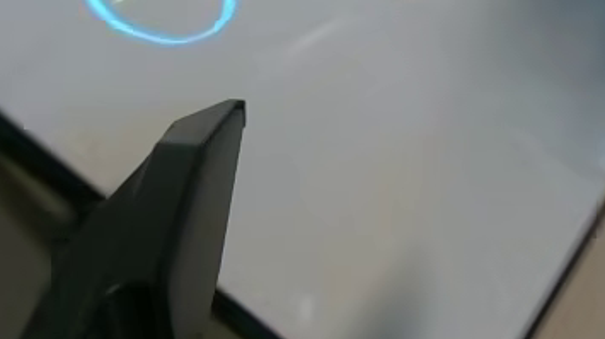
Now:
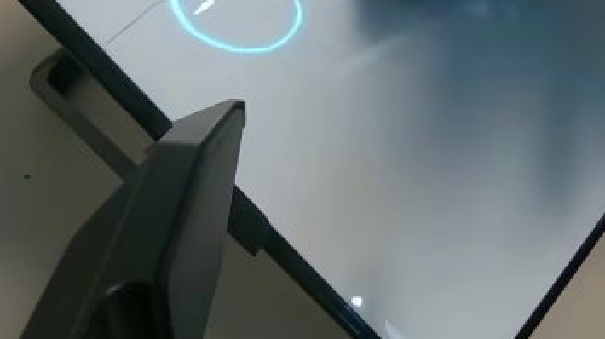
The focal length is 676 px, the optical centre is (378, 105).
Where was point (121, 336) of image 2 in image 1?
on the gripper
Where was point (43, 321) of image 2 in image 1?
on the gripper
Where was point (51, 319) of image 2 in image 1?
on the gripper
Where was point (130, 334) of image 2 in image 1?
on the gripper
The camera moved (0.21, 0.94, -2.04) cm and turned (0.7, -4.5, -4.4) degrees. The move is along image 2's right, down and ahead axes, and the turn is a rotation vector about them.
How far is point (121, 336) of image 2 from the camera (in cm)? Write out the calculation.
Match in image 1: it moves with the camera, so can't triangulate
Estimated depth ≈ 7.7 cm
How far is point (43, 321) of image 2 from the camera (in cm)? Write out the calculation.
Match in image 1: it moves with the camera, so can't triangulate
Estimated depth ≈ 7.0 cm
